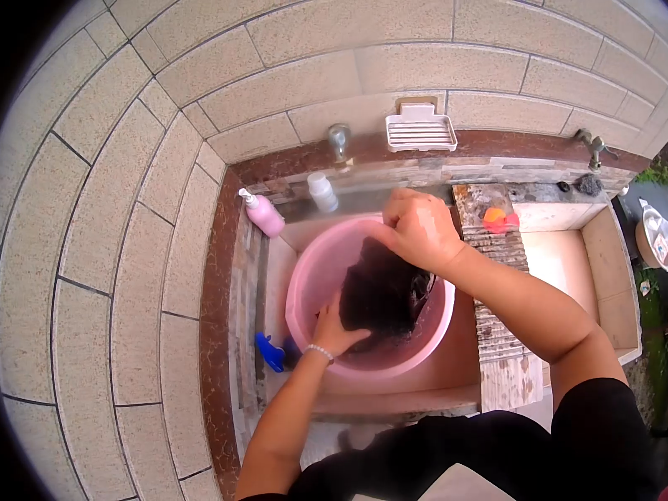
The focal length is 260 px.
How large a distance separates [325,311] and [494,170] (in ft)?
1.814

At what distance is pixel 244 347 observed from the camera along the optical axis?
56.4 centimetres

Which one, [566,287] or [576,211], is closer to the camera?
[576,211]

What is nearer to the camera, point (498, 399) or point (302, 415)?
point (302, 415)

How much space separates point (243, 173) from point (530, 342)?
0.674 meters

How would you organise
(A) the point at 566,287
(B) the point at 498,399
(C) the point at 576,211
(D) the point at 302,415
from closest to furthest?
(D) the point at 302,415 < (B) the point at 498,399 < (C) the point at 576,211 < (A) the point at 566,287

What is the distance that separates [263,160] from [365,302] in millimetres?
412

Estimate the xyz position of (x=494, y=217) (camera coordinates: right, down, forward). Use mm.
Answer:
(383, -86, 534)

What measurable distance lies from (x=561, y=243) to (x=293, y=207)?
1058 millimetres

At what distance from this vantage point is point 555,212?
574 millimetres

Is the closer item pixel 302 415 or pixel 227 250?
pixel 302 415

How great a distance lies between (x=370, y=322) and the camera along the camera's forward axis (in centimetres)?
58.0

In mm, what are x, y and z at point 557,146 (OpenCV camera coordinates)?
(536, -275, 418)

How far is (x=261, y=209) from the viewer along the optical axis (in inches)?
24.30

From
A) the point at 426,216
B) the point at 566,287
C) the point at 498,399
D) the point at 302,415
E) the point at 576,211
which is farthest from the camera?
the point at 566,287

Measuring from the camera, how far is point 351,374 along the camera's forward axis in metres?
0.610

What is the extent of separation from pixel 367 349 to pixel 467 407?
0.916 feet

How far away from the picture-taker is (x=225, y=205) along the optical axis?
57.1cm

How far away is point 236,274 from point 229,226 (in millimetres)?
115

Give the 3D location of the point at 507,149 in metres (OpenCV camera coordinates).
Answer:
(0.401, -0.252, 0.478)

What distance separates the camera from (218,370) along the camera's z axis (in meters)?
0.450

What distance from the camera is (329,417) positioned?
49.9cm

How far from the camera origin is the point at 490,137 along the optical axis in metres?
0.454
